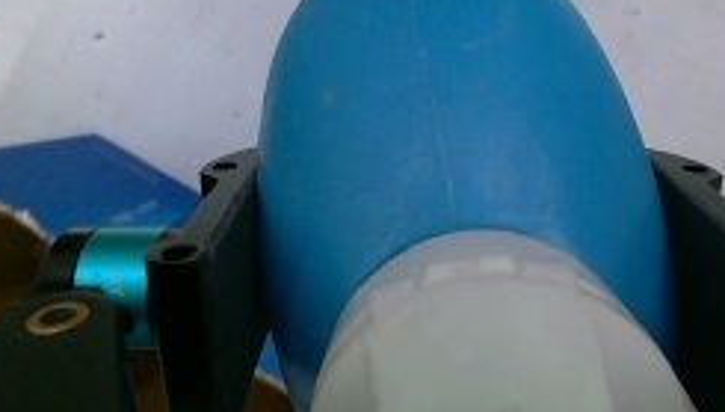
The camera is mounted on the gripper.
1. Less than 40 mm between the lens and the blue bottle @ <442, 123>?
No
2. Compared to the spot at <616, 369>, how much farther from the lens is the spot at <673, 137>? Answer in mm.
Approximately 343 mm
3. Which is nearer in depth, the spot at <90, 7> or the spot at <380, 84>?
The spot at <380, 84>
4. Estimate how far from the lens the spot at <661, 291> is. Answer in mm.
Approximately 88 mm
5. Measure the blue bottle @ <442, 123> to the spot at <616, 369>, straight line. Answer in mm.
Approximately 39 mm
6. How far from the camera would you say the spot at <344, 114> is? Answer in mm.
Approximately 90 mm
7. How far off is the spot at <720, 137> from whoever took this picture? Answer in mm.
Approximately 399 mm
